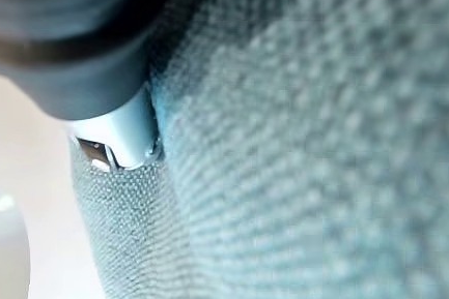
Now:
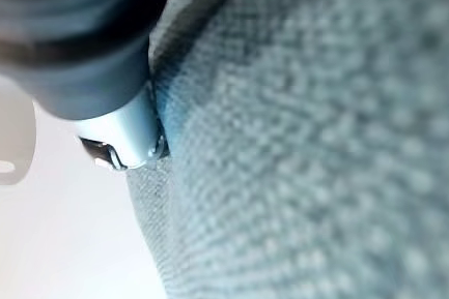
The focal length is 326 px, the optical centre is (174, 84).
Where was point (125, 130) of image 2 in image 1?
moved
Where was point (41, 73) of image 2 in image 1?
on the gripper
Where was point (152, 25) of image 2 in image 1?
on the gripper
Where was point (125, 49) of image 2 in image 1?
on the gripper
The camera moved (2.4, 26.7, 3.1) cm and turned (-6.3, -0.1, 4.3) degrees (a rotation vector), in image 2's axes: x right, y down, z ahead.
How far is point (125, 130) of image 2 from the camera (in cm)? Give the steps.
In image 1: it moved, so can't triangulate
Depth by eye ≈ 10.2 cm
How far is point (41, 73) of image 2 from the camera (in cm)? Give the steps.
In image 1: it moves with the camera, so can't triangulate
Depth by eye ≈ 7.7 cm
